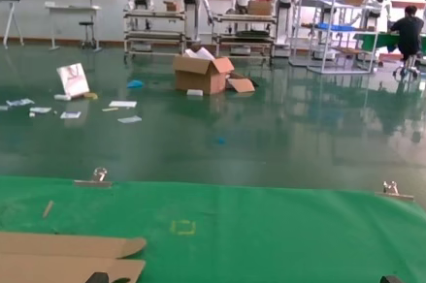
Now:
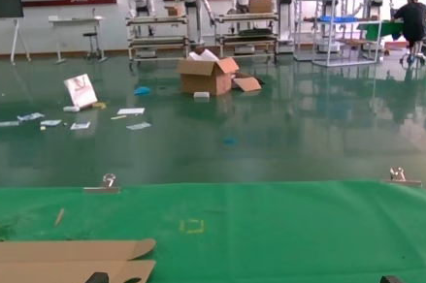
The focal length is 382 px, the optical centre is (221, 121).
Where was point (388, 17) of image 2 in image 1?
[385, 29]
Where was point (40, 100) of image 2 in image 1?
[31, 86]
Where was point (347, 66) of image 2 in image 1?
[341, 74]
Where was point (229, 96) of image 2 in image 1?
[222, 96]
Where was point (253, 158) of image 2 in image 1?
[243, 160]
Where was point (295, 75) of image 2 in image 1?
[289, 79]
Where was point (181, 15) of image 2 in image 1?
[180, 11]
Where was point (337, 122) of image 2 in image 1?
[327, 129]
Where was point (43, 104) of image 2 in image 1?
[33, 90]
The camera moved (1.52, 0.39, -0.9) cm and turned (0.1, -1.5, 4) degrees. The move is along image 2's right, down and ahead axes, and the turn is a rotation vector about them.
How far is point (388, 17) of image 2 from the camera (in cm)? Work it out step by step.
In image 1: (385, 29)
Lens distortion: small
Corrected for the turn = (385, 29) rotated by (-0.1, 1.5, -4) degrees = (390, 17)
Parallax in x = 390 - 388 = 2 px, too small to triangulate
Estimated depth: about 671.4 cm
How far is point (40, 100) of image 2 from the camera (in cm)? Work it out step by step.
In image 1: (31, 86)
Lens distortion: small
Corrected for the turn = (31, 86) rotated by (-0.1, 1.5, -4) degrees = (41, 100)
Parallax in x = 41 - 40 = 1 px, too small to triangulate
Estimated depth: about 466.9 cm
